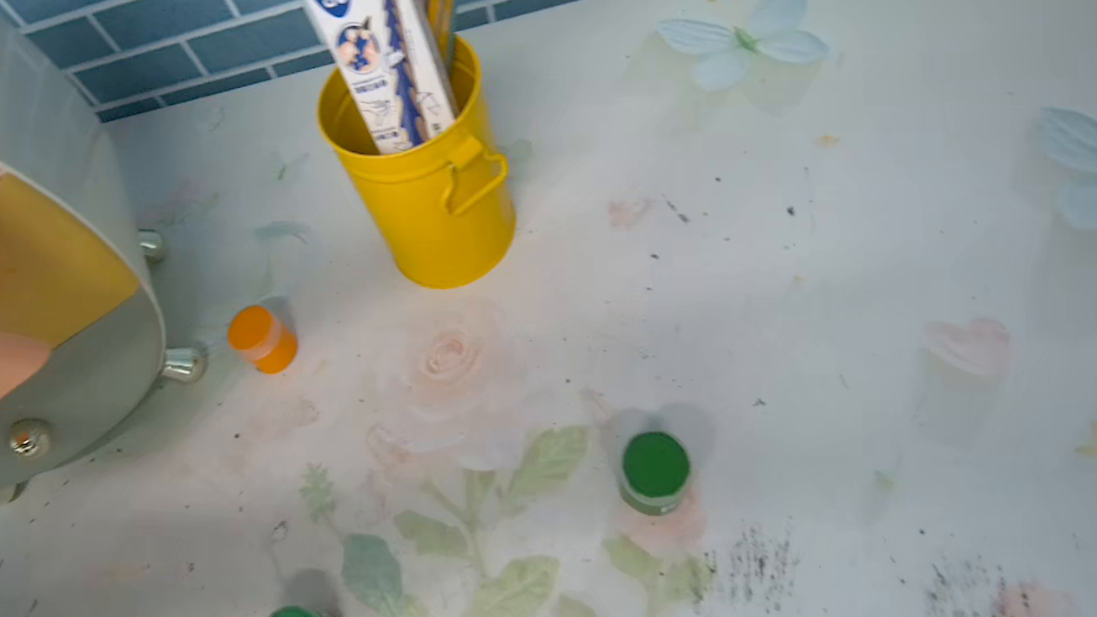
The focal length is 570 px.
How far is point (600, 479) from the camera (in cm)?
31.5
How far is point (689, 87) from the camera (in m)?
0.421
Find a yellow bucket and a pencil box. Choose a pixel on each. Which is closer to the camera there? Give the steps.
Yellow bucket: at (434, 191), depth ≈ 31.9 cm
Pencil box: at (361, 2), depth ≈ 26.8 cm
Comparison: 26.8 < 31.9
Answer: pencil box
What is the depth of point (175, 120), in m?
0.563
